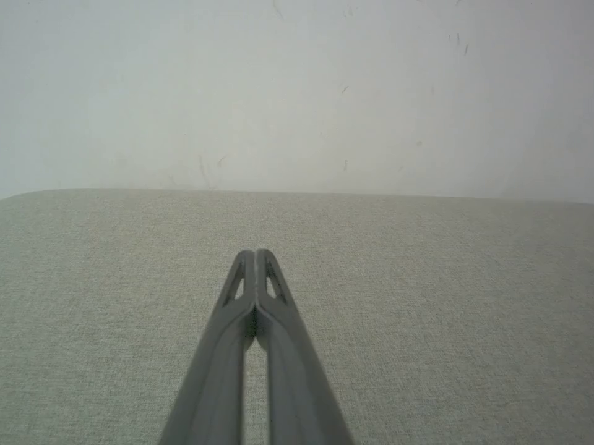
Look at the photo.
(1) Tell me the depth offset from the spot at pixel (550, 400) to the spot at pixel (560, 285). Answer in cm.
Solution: 10 cm.
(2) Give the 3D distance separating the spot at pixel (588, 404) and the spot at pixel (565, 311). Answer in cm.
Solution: 9 cm.
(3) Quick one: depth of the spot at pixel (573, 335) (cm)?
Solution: 25 cm.
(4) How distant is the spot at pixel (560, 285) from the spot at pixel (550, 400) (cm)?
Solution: 14 cm.
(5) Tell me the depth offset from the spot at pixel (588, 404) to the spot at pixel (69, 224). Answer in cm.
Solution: 11 cm.
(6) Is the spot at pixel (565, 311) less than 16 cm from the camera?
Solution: No.
